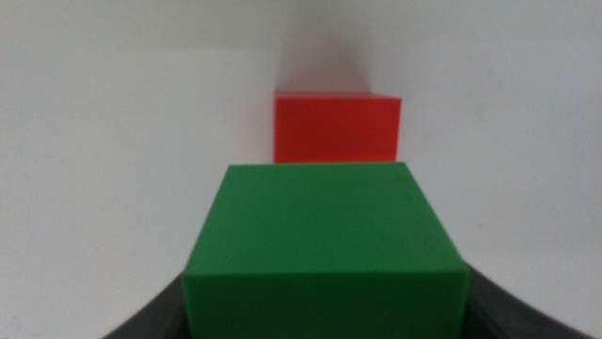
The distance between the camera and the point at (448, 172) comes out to 223 millimetres.
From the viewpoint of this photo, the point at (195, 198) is 218 millimetres away.
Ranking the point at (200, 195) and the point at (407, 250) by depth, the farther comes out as the point at (200, 195).
